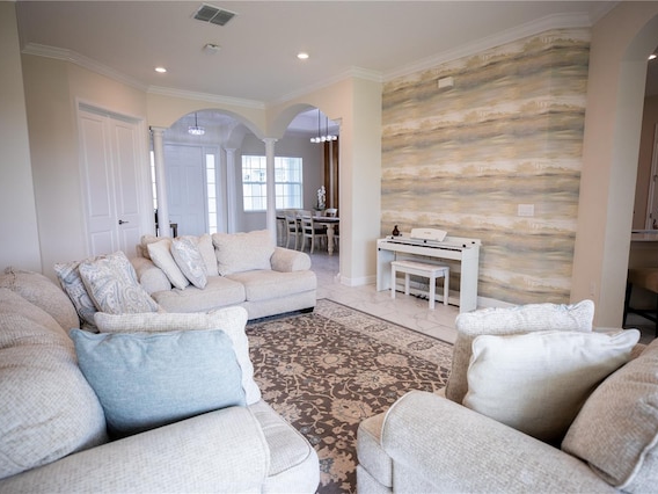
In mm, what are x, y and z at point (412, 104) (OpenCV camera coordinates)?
(1088, -1832, 4967)

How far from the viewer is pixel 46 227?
4.59 metres

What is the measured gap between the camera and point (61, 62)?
4.50m

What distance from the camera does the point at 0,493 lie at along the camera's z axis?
2.76 ft

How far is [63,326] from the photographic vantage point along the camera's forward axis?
6.51ft

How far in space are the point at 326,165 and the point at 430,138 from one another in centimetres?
620

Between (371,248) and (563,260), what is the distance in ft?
8.14

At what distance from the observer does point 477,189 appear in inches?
171

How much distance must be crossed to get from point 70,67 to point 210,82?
1751mm

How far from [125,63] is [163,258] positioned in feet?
9.67

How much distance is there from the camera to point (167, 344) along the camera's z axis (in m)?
1.15

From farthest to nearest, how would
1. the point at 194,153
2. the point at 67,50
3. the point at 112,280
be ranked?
the point at 194,153
the point at 67,50
the point at 112,280

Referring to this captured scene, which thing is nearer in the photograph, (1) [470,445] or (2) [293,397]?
(1) [470,445]

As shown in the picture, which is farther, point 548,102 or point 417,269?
point 417,269

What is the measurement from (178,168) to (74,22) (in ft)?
17.3

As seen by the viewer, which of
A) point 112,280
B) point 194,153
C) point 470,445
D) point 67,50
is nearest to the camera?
point 470,445

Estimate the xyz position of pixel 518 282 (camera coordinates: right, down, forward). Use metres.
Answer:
(2.01, 0.37, 4.04)

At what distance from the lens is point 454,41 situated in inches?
163

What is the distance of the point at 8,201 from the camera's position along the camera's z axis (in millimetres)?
3028

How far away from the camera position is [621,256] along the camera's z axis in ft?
10.7

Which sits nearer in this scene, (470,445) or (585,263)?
(470,445)

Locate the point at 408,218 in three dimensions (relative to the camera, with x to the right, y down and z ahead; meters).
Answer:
(1.08, -0.38, 5.20)

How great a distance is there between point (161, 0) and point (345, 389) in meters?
3.43
